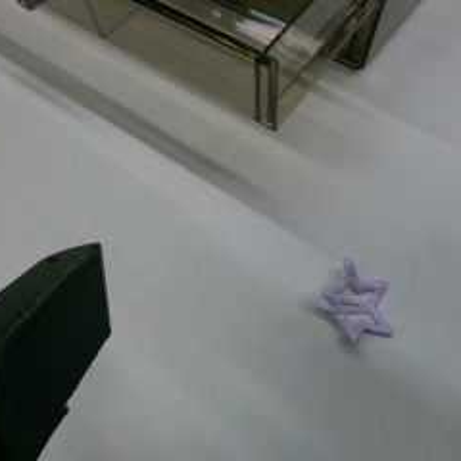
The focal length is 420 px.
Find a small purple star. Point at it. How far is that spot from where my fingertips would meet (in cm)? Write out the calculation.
Where the fingertips would meet: pixel (291, 254), depth ≈ 11.2 cm
Small purple star: pixel (339, 304), depth ≈ 13.8 cm
Forward = object depth - fingertip depth = 13.8 - 11.2 = 2.6 cm
Right of the fingertips ≈ 1.8 cm
Down from the fingertips ≈ 1.8 cm
Straight-line distance = √(forward² + right² + down²) = √(2.6² + 1.8² + 1.8²) = 3.6 cm
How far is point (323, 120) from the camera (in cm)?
18.4
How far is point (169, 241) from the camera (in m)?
0.152
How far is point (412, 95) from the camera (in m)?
0.193
